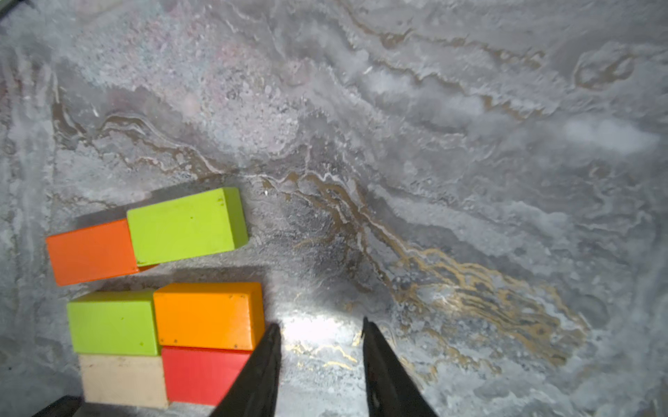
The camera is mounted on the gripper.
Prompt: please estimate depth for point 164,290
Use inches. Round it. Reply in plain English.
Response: Roughly 5 in from the viewpoint.

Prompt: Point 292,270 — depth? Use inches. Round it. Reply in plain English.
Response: I'd estimate 5 in.

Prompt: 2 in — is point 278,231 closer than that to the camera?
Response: no

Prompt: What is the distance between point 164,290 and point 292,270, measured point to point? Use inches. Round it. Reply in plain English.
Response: Straight line: 3 in.

